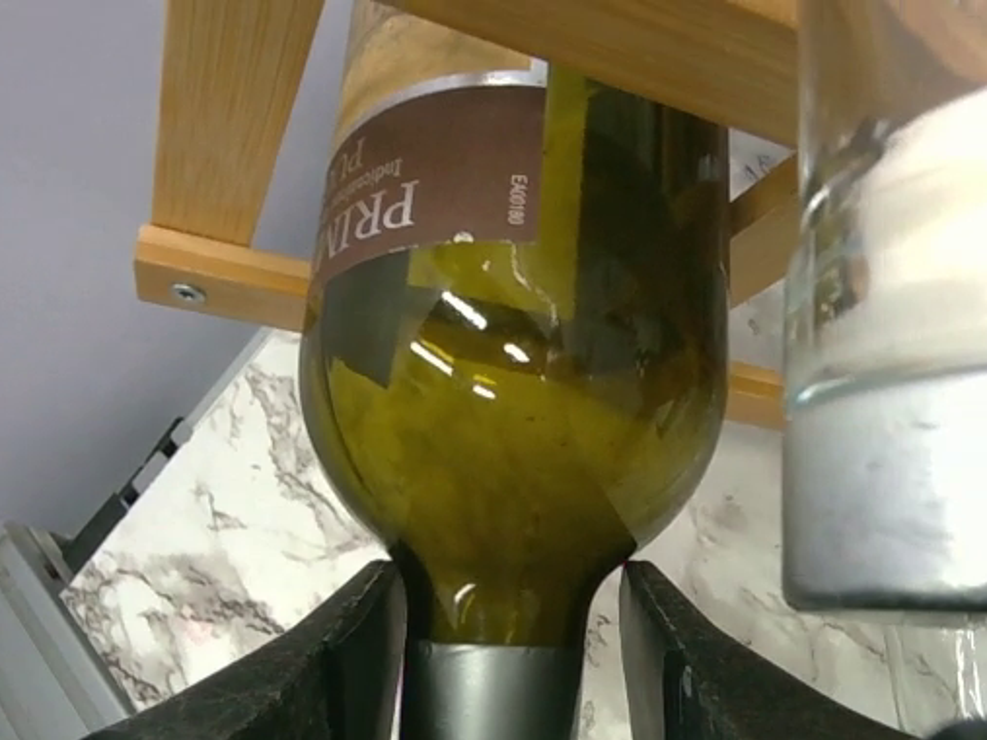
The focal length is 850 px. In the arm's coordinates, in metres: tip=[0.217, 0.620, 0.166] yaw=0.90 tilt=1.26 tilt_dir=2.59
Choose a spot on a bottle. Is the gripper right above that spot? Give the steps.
Bottle: at (514, 361)
Going straight down, the gripper lands at: (516, 580)
Offset right in the image ≈ 0.018 m
Offset up in the image ≈ 0.017 m
Image right, in the arm's axes = (cos(yaw), sin(yaw)) = (cos(0.90), sin(0.90)) = (0.622, 0.783)
Image up, in the arm's axes = (-sin(yaw), cos(yaw)) = (-0.783, 0.622)
Move = offset right · image right + offset up · image up = 0.018 · (0.622, 0.783) + 0.017 · (-0.783, 0.622) = (-0.002, 0.025) m
Goal = tip + move = (0.217, 0.620) + (-0.002, 0.025) = (0.215, 0.645) m
Length of the move = √((-0.002)² + 0.025²) = 0.025 m
Lined up (within 0.02 m)? 0.025 ≥ 0.02, so no
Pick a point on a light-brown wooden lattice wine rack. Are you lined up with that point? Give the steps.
Light-brown wooden lattice wine rack: at (697, 53)
Going straight down, the gripper lands at: (516, 580)
Offset right in the image ≈ 0.047 m
Offset up in the image ≈ 0.049 m
Image right, in the arm's axes = (cos(yaw), sin(yaw)) = (cos(0.90), sin(0.90)) = (0.622, 0.783)
Image up, in the arm's axes = (-sin(yaw), cos(yaw)) = (-0.783, 0.622)
Move = offset right · image right + offset up · image up = 0.047 · (0.622, 0.783) + 0.049 · (-0.783, 0.622) = (-0.009, 0.067) m
Goal = tip + move = (0.217, 0.620) + (-0.009, 0.067) = (0.208, 0.687) m
Length of the move = √((-0.009)² + 0.067²) = 0.068 m
Lined up (within 0.02 m)? 0.068 ≥ 0.02, so no
